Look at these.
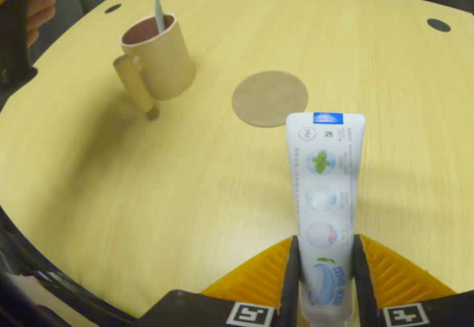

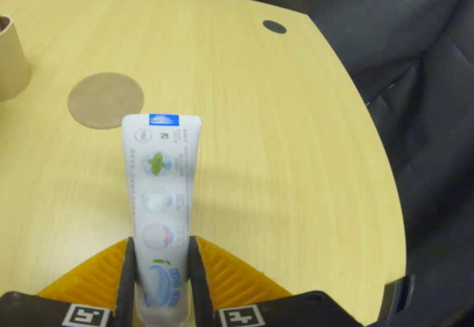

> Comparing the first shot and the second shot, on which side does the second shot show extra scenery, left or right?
Right.
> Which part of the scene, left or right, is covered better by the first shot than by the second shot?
Left.
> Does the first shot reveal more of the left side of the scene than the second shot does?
Yes.
